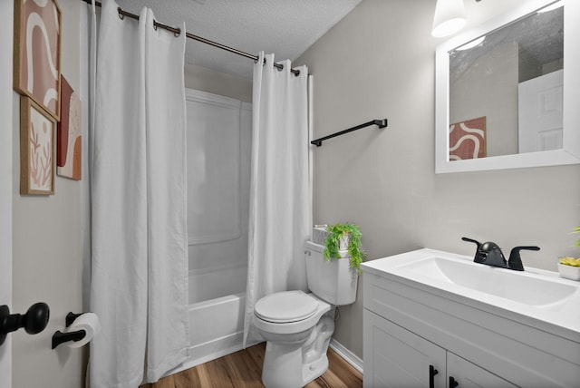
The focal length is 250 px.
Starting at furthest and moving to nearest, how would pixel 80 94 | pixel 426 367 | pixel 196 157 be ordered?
pixel 196 157 → pixel 80 94 → pixel 426 367

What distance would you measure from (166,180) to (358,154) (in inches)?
49.5

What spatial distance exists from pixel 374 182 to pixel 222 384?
156cm

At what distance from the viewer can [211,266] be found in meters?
2.53

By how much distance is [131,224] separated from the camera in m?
1.45

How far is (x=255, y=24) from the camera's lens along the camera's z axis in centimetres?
185

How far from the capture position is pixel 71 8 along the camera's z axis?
1.17 meters

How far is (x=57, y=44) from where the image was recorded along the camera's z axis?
3.04ft

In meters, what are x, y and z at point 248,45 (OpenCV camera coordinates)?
(-0.35, -1.25, 2.12)

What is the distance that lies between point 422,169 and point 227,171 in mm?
1881

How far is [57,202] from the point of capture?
94 cm

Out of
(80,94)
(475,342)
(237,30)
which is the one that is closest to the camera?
(475,342)

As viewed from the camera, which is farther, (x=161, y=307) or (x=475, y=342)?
(x=161, y=307)

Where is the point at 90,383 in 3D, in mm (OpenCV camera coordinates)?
(-1074, 1015, 1345)

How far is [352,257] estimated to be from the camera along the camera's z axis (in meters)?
1.57

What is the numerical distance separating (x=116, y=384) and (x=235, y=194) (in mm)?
1694

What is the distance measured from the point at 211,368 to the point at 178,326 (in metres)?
0.38

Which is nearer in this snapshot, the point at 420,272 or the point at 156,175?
the point at 420,272

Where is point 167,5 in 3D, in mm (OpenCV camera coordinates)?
(-823, -1260, 1677)

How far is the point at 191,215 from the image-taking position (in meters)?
2.44

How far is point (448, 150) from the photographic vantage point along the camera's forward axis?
119 centimetres

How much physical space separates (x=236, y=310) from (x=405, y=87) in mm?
1844

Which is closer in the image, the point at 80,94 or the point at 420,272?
the point at 420,272
